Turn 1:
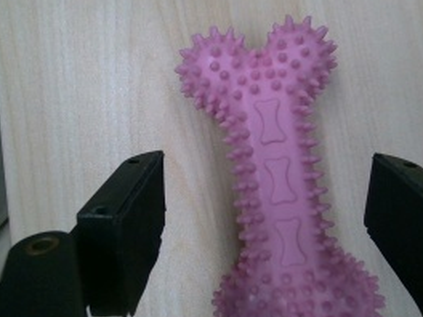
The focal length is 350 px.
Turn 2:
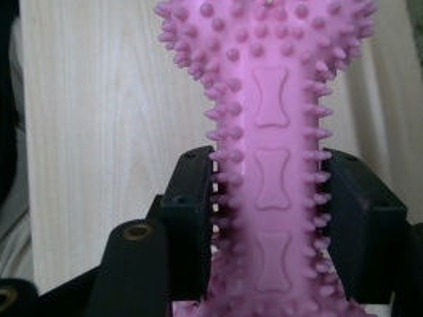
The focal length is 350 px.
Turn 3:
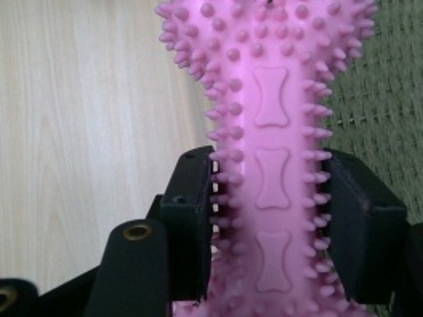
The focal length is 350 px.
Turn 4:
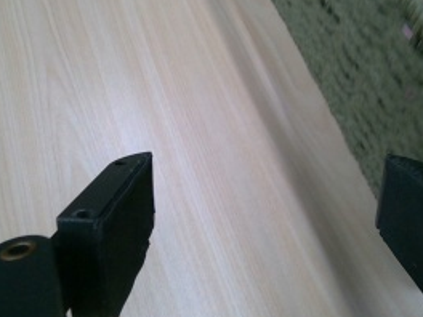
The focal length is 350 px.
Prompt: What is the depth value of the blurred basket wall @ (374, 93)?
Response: roughly 14.7 cm

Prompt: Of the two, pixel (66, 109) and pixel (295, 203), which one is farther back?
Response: pixel (66, 109)

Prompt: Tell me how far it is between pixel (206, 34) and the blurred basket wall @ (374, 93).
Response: roughly 14.3 cm

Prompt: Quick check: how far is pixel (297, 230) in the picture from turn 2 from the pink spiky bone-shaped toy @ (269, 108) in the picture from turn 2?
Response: roughly 2.6 cm

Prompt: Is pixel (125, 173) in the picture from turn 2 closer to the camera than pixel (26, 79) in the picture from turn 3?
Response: yes

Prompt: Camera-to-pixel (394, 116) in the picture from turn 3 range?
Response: roughly 28.0 cm

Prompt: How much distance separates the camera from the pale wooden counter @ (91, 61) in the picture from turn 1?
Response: roughly 15.5 cm

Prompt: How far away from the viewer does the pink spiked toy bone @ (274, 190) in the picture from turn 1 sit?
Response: roughly 11.8 cm

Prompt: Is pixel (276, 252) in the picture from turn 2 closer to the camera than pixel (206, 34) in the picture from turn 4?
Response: yes

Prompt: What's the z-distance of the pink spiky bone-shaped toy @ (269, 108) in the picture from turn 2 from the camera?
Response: roughly 7.3 cm

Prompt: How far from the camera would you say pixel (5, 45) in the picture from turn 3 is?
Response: roughly 33.3 cm

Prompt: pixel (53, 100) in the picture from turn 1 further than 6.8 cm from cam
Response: yes

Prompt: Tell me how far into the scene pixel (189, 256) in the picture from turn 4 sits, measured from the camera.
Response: roughly 21.8 cm

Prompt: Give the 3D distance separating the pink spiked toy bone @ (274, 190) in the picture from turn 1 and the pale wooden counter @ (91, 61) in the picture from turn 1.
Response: roughly 9.8 cm

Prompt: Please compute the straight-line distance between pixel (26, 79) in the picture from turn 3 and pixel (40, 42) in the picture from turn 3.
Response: roughly 3.7 cm

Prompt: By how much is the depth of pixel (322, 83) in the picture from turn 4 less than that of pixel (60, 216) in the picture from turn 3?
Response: 9.5 cm

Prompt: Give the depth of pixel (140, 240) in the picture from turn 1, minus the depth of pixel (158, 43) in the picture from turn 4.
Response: -17.8 cm

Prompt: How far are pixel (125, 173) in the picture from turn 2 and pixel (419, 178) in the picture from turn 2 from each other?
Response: roughly 17.2 cm

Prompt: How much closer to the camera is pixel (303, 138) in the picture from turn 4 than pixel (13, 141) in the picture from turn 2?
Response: 8.1 cm

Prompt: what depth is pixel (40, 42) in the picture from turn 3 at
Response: roughly 33.0 cm

